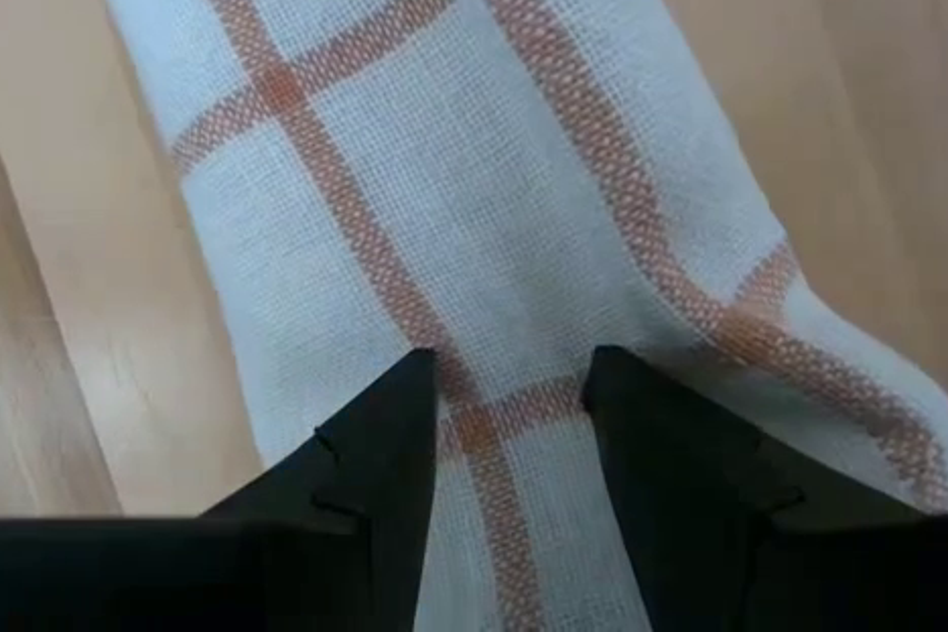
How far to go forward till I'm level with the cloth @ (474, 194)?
0.6 inches.
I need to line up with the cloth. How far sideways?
Left: 0.3 inches.
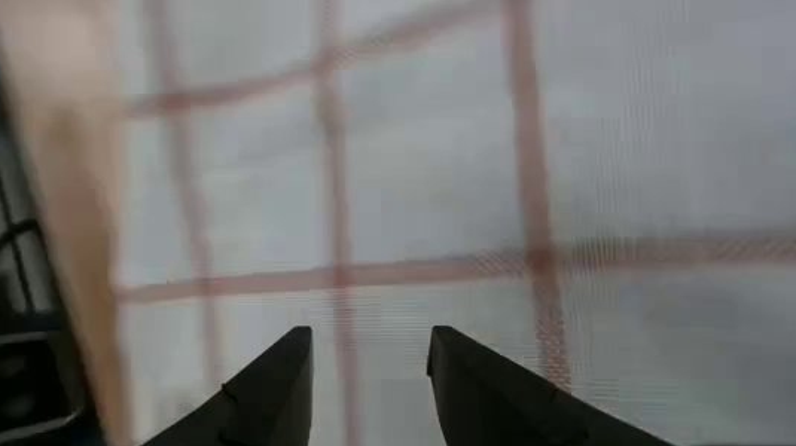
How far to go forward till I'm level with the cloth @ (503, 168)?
0.9 inches.
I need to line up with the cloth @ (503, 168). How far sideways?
Right: 1.3 inches.
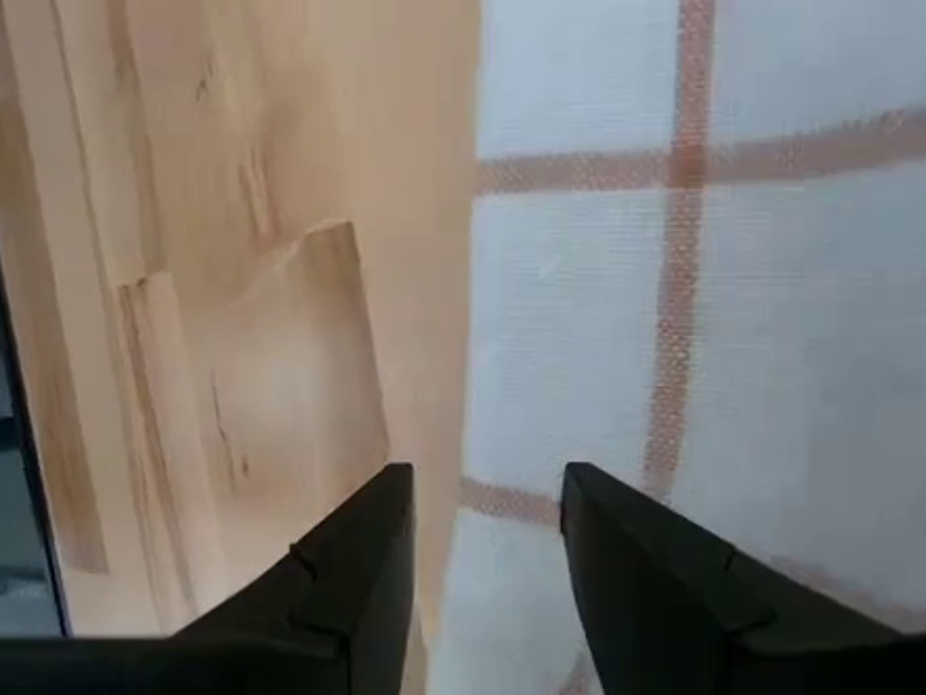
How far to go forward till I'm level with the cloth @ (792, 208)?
1.0 inches.
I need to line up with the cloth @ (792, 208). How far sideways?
Right: 2.1 inches.
